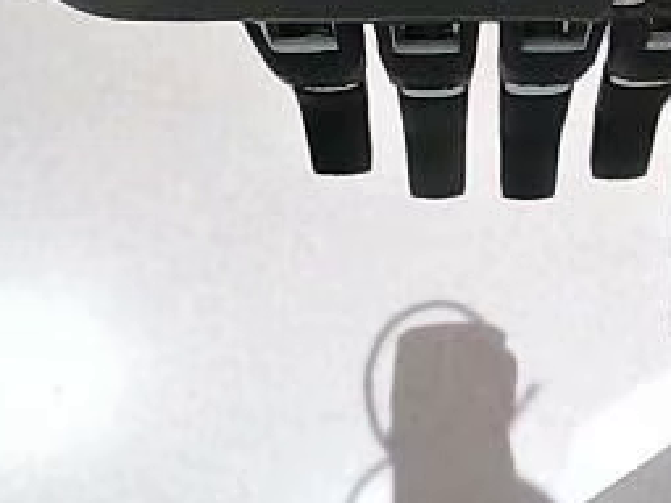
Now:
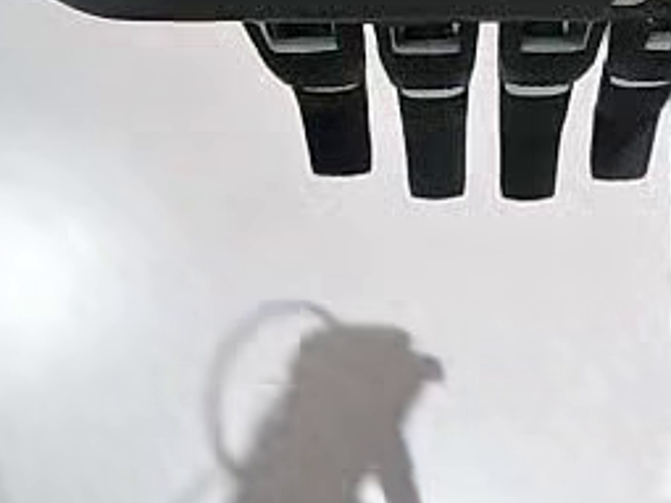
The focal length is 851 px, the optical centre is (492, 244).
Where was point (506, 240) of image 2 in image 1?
[371, 292]
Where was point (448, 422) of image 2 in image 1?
[342, 481]
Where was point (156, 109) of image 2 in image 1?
[14, 241]
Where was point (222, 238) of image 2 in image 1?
[96, 351]
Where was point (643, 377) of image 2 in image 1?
[526, 396]
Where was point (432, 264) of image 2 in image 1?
[303, 331]
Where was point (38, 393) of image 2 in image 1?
out of view
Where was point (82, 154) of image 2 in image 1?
out of view
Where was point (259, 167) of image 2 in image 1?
[120, 275]
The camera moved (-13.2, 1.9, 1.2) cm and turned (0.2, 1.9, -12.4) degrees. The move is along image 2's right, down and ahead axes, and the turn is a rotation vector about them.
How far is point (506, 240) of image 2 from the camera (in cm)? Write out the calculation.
In image 1: (371, 292)
Lens distortion: small
Without the rotation = (371, 292) rotated by (-0.2, -1.9, 12.4) degrees = (334, 265)
Shift in x = 334 - 506 = -172 px
Pixels from centre = 334 - 492 = -158 px
Depth = (focal length * move right - pixels from centre * move ahead) / shift = (851 * (-13.2) - (-158) * 1.2) / (-172) = (-11233.2 - (-189.6)) / (-172) = -11043.6 / (-172) = 64.2 cm
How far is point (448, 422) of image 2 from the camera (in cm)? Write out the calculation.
In image 1: (342, 481)
Lens distortion: small
Without the rotation = (342, 481) rotated by (-0.2, -1.9, 12.4) degrees = (265, 445)
Shift in x = 265 - 448 = -183 px
Pixels from centre = 265 - 492 = -227 px
Depth = (focal length * move right - pixels from centre * move ahead) / shift = (851 * (-13.2) - (-227) * 1.2) / (-183) = (-11233.2 - (-272.4)) / (-183) = -10960.8 / (-183) = 59.9 cm
